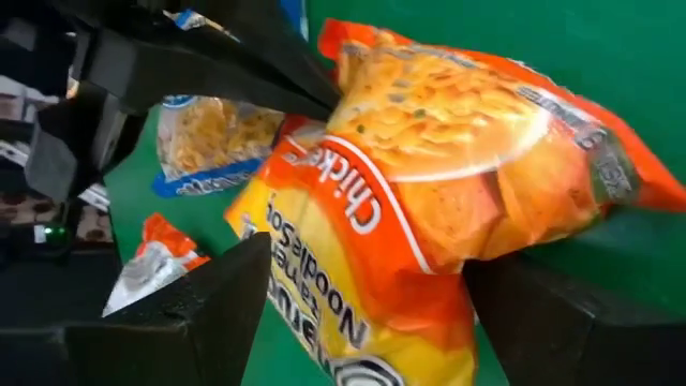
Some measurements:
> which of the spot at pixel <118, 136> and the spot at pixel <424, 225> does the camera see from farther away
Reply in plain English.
When the spot at pixel <118, 136> and the spot at pixel <424, 225> are compared by camera distance, the farther is the spot at pixel <118, 136>.
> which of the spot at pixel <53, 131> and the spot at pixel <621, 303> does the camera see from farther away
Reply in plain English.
When the spot at pixel <53, 131> and the spot at pixel <621, 303> are compared by camera distance, the farther is the spot at pixel <53, 131>.
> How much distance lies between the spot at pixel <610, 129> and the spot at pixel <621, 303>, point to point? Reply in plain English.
The distance from the spot at pixel <610, 129> to the spot at pixel <621, 303> is 1.5in.
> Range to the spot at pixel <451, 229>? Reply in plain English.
The spot at pixel <451, 229> appears at a camera distance of 3.2in.
